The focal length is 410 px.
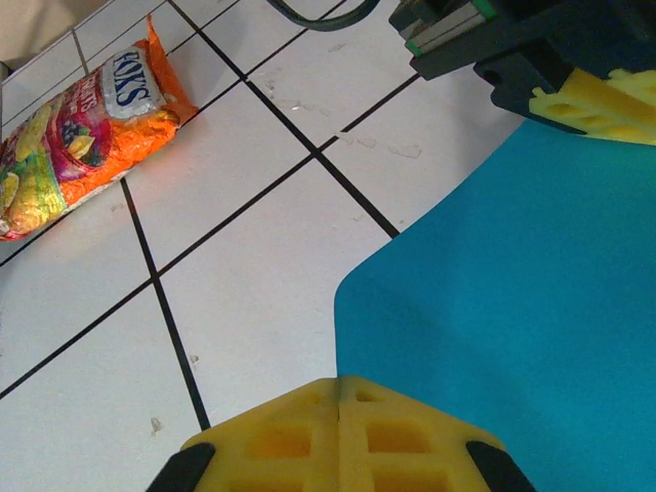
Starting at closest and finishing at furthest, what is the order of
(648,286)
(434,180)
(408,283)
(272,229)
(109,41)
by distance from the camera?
(648,286)
(408,283)
(434,180)
(272,229)
(109,41)

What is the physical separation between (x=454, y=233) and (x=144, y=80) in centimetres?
21.7

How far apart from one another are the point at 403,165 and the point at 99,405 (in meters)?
0.166

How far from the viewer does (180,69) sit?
0.299 meters

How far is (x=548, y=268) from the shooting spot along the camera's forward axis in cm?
12.3

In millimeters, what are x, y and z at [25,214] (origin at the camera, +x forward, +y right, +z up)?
(235, -177, 21)

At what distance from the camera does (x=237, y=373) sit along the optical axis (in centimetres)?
15.4

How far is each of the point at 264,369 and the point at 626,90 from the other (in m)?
0.137

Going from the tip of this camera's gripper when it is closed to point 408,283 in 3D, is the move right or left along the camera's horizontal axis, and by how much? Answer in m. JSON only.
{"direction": "right", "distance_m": 0.026}

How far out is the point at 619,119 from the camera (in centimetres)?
11.6

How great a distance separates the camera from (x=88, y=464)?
15.9 cm

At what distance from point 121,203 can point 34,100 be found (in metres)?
0.240

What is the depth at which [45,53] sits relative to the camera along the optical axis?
1.443ft

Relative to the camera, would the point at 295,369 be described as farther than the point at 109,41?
No

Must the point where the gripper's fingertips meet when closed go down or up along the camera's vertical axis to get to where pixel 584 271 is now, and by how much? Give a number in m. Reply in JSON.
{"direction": "up", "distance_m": 0.028}

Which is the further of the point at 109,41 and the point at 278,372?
the point at 109,41

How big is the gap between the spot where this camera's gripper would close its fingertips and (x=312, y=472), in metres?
0.037

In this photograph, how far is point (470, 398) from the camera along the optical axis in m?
0.117

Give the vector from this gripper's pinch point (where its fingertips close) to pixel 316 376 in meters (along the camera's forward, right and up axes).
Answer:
(0.049, -0.006, -0.010)

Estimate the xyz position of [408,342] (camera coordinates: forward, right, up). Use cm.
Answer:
(13.2, 2.6, -3.0)

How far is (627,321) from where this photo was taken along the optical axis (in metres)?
0.108

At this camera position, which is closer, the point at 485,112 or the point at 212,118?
the point at 485,112

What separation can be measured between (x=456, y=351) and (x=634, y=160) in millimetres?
82

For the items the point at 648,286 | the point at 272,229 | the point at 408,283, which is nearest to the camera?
the point at 648,286

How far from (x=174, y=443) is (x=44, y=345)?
10.4 cm

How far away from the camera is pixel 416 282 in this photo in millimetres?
141

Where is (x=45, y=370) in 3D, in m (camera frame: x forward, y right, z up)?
(0.194, -0.137, -0.058)
